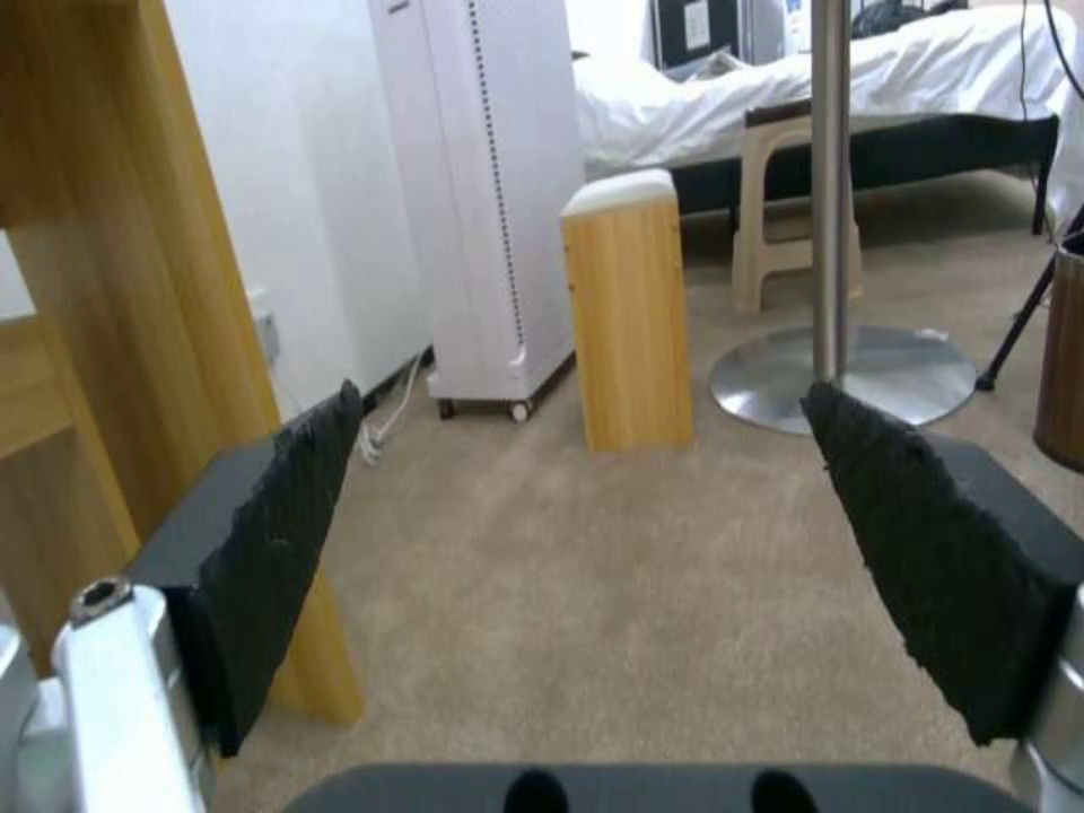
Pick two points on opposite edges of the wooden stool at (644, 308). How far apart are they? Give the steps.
True size ≈ 22.1 cm
Edge pixels: (573, 316), (685, 305)
Size in the image = √((685 - 573)² + (316 - 305)²) = 113 px
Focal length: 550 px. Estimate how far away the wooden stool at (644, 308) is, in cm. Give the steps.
Depth = focal length · true size / size in the image = 550 · 22.1 / 113 = 107.6 cm
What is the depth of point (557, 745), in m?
0.647
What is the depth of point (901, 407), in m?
1.042
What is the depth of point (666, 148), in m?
2.098
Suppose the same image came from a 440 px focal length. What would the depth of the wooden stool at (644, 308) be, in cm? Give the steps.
Depth = focal length · true size / size in the image = 440 · 22.1 / 113 = 86.1 cm
